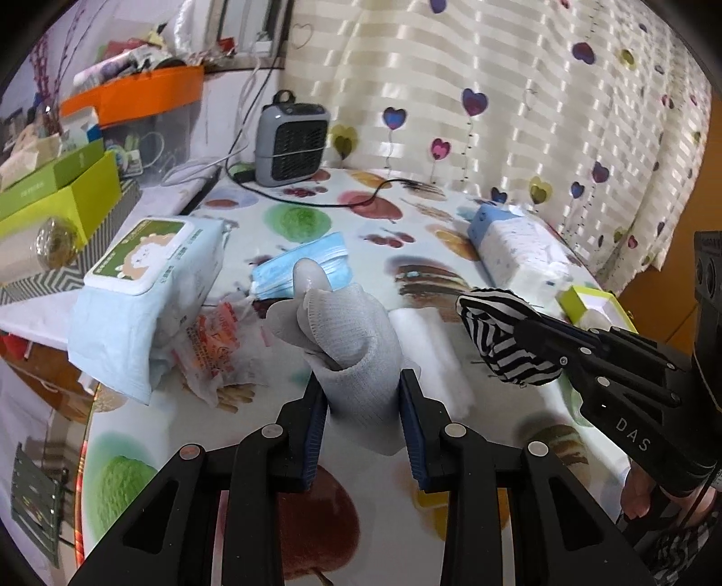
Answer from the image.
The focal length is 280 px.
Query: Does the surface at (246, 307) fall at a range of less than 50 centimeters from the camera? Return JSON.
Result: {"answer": true}
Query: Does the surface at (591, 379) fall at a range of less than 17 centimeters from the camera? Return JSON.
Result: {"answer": true}
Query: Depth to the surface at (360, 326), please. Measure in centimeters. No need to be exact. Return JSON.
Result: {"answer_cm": 10}
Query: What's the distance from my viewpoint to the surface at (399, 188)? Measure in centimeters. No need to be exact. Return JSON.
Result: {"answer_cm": 48}
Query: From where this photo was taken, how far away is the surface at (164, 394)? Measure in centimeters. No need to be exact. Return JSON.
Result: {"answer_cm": 15}
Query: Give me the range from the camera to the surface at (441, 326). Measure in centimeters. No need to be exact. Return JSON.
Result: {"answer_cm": 25}
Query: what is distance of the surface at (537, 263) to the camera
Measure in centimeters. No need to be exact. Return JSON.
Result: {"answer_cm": 26}
